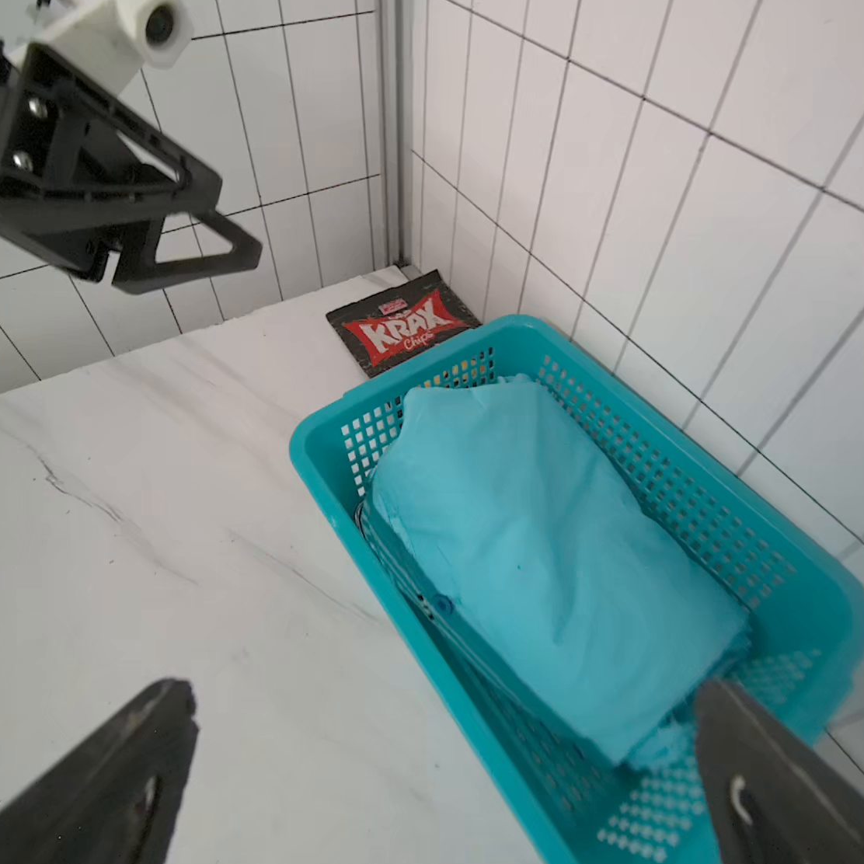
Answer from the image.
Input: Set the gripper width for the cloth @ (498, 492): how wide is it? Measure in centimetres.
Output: Roughly 15.6 centimetres.
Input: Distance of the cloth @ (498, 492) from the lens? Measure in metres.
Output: Depth: 0.373 metres.
